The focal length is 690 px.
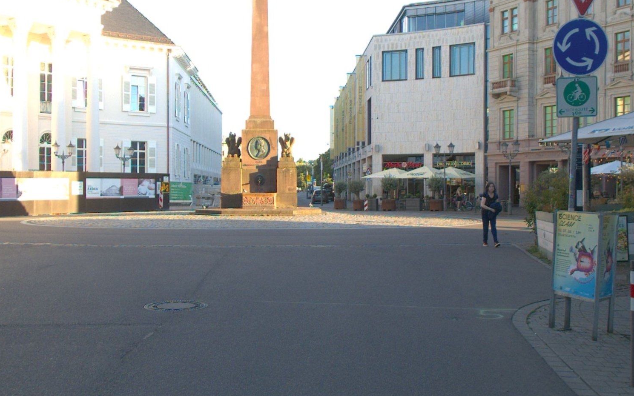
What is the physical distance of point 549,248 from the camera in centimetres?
1516

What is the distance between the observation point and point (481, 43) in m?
55.3

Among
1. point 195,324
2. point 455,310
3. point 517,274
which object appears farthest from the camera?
point 517,274

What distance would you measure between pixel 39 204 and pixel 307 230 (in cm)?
2538

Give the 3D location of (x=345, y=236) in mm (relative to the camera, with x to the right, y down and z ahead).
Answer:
(849, 1090, 20279)

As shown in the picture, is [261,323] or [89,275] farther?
[89,275]

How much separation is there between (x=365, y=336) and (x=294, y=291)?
3.10 m

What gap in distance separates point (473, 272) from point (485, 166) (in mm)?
44560

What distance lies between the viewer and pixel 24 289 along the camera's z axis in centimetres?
994

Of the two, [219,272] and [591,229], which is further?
[591,229]

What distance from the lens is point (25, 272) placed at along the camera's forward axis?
38.7 feet

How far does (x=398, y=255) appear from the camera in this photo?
15338 millimetres

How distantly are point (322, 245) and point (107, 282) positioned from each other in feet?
26.1

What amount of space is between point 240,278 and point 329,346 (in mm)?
4929

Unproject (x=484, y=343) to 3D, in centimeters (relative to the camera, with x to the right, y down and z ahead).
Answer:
(163, 134, 671)

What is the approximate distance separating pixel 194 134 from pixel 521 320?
71131 millimetres

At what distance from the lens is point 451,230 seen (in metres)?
23.8

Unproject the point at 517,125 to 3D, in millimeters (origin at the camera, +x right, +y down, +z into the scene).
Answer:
(15137, -5182, 51960)

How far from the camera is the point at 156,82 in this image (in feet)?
191

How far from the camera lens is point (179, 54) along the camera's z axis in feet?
195

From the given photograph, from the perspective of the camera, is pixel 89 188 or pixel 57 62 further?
pixel 57 62

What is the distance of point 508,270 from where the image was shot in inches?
513

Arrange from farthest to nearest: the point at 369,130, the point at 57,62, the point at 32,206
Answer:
the point at 369,130
the point at 57,62
the point at 32,206
